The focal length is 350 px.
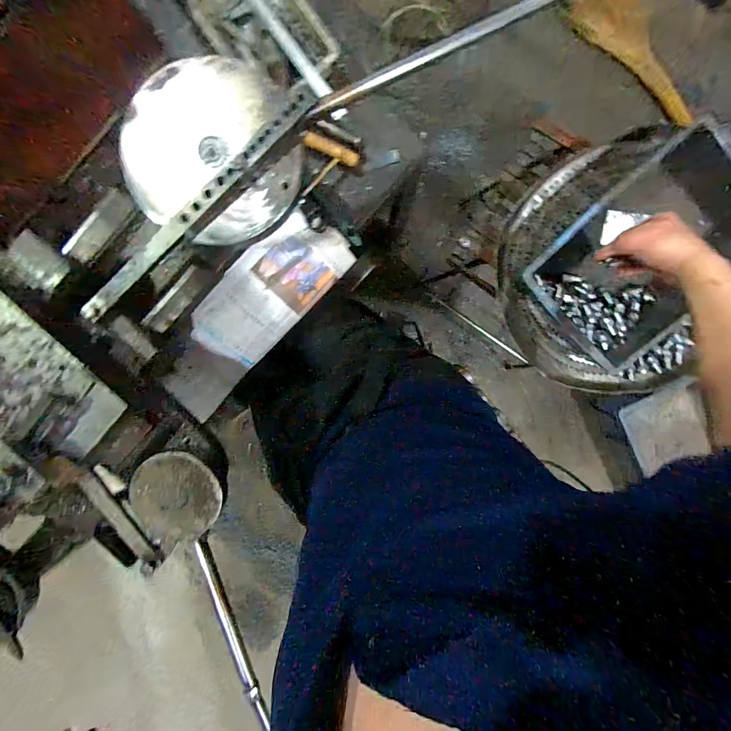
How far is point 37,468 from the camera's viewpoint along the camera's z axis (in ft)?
1.102

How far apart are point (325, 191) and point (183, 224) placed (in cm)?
21.3

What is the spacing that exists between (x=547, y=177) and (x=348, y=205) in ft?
1.025

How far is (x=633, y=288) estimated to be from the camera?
0.551 m

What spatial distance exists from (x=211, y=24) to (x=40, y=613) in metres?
0.931

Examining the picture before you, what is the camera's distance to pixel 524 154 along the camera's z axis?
570mm

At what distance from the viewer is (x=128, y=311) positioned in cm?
39.5

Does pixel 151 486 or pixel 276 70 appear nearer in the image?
pixel 151 486

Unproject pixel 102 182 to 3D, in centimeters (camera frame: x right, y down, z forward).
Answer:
(-29.5, -20.6, 39.7)

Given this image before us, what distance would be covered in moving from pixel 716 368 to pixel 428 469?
0.392m

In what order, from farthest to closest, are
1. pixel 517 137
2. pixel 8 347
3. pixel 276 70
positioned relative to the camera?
pixel 517 137, pixel 276 70, pixel 8 347

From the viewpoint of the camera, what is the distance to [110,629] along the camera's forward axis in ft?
2.152

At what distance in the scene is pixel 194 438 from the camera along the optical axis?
41.5 centimetres

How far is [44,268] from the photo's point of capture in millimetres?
384

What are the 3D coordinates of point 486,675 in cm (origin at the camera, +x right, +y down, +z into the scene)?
(14.5, 37.4, 42.6)

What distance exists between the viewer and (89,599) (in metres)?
0.637

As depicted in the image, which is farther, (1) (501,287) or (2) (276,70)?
(1) (501,287)

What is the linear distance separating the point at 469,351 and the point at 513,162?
313 mm

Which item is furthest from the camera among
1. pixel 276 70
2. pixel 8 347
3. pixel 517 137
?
pixel 517 137

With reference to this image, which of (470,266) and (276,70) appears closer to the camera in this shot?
(276,70)

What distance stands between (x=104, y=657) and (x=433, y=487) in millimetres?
673

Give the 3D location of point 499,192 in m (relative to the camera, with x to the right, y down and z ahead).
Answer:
(0.215, -0.277, 0.565)

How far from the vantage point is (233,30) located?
483 millimetres
